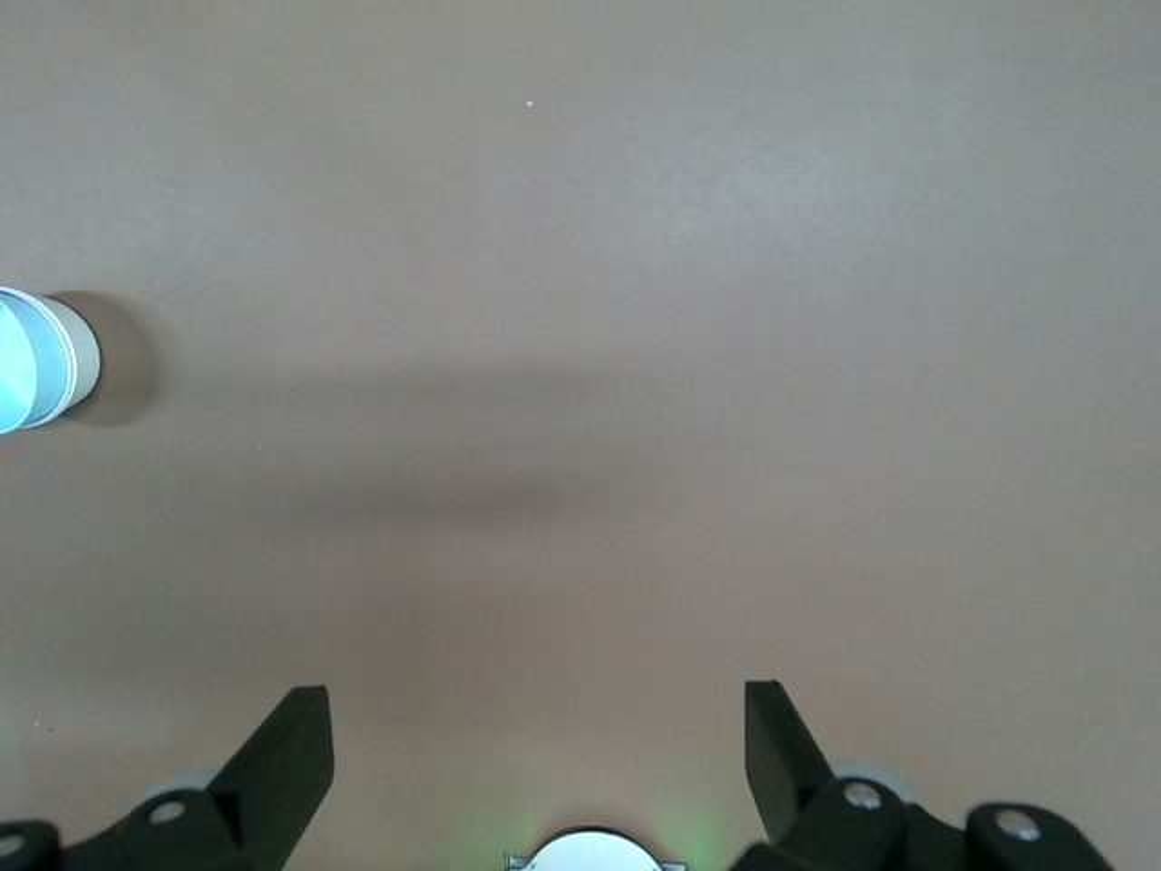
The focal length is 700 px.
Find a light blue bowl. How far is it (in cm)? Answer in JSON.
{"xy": [33, 354], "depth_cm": 54.6}
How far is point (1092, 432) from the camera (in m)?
0.588
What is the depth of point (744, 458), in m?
0.612
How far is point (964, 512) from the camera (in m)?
0.611
